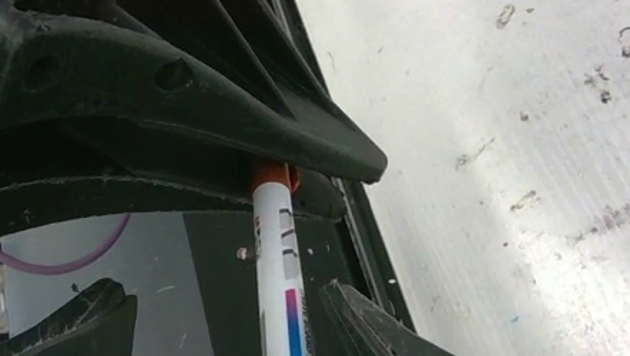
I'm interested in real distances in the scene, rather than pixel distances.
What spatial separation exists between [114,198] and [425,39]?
23.5cm

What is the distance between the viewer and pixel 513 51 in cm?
31.0

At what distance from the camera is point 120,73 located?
12.2cm

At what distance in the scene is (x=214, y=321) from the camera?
430 millimetres

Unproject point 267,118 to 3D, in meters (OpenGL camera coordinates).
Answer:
(-0.012, 0.015, -0.156)

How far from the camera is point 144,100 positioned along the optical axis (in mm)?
133

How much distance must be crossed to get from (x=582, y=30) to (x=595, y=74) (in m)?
0.022

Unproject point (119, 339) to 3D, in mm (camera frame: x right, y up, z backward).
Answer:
(-42, -35, -128)

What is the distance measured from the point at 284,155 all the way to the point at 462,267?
174mm

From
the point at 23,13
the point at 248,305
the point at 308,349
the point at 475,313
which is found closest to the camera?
the point at 23,13

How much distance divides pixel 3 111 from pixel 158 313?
39.8 centimetres

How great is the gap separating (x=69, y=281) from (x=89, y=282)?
0.043 m

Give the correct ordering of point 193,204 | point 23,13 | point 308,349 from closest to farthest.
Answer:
point 23,13, point 308,349, point 193,204

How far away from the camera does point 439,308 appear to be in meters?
0.316

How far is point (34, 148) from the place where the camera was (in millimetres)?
136

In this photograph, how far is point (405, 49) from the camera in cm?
35.4

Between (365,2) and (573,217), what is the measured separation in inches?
6.92

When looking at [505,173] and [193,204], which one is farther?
[505,173]

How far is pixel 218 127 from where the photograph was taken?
14.9 centimetres

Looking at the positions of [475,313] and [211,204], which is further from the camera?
[475,313]

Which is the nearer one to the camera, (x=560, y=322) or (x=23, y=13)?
(x=23, y=13)

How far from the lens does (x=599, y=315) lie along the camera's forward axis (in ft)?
0.874

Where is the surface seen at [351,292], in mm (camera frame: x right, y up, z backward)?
(7, -24, -130)
